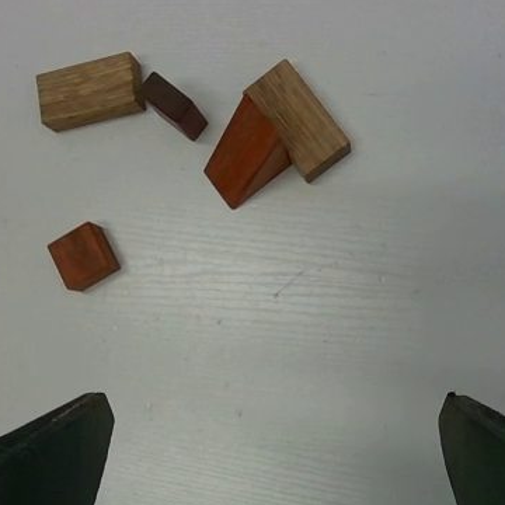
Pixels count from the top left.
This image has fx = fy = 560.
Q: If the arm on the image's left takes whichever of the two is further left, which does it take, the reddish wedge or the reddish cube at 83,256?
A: the reddish cube
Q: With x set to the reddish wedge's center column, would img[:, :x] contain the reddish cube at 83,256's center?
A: yes
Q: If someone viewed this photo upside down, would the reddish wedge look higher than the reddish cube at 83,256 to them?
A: no
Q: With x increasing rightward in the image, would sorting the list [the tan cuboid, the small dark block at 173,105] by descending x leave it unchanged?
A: no
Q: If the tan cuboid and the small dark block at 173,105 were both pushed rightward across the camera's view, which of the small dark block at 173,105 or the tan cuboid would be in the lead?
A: the small dark block
